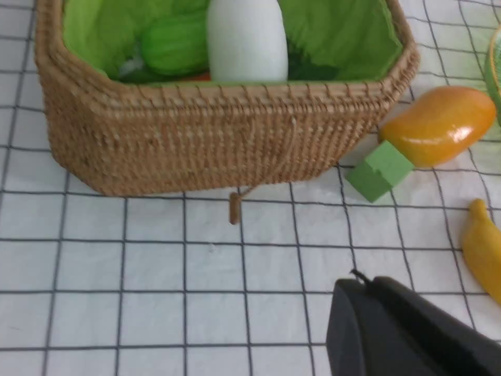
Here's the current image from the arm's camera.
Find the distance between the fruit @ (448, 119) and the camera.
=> 40.6 cm
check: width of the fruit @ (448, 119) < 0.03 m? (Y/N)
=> N
